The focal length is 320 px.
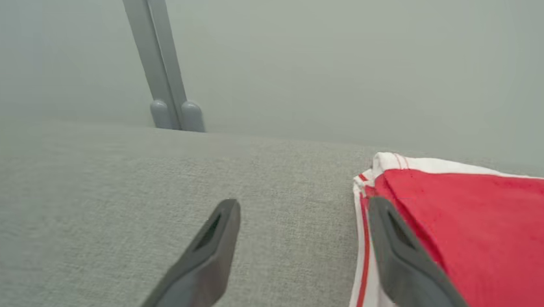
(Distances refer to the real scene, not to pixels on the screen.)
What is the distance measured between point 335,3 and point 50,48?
0.575m

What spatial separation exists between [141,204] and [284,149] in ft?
0.479

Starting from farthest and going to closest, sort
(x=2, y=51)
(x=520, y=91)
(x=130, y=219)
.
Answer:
(x=2, y=51) → (x=520, y=91) → (x=130, y=219)

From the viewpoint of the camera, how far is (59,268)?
0.214 meters

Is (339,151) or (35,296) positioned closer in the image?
(35,296)

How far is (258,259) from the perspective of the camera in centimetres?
21.9

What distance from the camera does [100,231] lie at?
0.791 ft

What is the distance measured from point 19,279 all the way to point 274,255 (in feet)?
0.550

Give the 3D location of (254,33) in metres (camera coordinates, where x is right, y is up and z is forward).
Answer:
(-0.030, 0.212, 0.597)

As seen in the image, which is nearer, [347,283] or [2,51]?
[347,283]

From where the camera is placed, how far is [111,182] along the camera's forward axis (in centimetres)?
29.0

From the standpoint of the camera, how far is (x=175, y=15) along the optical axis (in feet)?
1.987

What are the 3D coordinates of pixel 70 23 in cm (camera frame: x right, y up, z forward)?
(-38.4, 24.8, 65.0)

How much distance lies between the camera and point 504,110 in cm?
58.8

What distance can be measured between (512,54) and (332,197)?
48.7 cm

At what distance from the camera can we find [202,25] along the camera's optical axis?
0.607m

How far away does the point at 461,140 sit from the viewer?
639 millimetres

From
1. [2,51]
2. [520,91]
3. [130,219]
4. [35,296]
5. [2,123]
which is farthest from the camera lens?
[2,51]

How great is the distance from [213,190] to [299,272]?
0.107 m

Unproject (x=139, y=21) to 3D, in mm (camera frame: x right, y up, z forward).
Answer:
(-242, 240, 623)

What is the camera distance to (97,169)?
30.6 cm

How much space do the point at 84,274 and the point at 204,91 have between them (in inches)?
20.34

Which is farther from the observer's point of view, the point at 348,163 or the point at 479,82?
the point at 479,82
